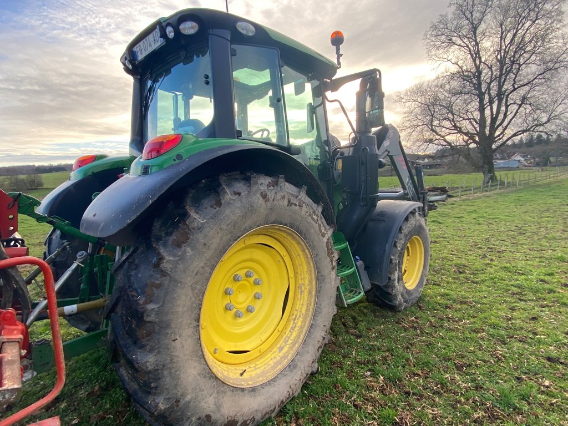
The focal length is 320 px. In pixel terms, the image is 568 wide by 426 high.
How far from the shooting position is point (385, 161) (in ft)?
13.1

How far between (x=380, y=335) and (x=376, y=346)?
0.21 meters

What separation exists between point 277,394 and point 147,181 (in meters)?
1.54

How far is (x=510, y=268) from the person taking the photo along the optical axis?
5.20 metres

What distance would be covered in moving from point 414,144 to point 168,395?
29.0m

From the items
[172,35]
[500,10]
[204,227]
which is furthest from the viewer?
[500,10]

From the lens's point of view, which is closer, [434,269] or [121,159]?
[121,159]

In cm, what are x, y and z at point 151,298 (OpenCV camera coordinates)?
(-64, 42, 156)

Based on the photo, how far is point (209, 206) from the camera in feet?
5.82

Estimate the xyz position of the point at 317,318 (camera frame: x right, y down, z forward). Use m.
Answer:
(0.26, 0.81, 2.46)

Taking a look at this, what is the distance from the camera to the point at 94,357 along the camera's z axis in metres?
2.89

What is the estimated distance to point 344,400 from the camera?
2301mm

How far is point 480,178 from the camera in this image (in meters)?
29.5

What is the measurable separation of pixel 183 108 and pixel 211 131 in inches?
19.3

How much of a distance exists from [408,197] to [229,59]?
3.34 meters

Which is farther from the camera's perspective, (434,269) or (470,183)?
(470,183)

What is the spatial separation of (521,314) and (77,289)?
4.60m

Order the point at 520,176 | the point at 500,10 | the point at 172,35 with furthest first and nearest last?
the point at 520,176, the point at 500,10, the point at 172,35

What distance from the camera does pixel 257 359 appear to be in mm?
2209

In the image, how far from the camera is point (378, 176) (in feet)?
11.5

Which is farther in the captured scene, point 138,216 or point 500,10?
point 500,10

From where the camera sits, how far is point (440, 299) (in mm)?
4062

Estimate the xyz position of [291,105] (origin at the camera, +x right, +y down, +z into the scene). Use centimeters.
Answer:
(7, -100, 299)
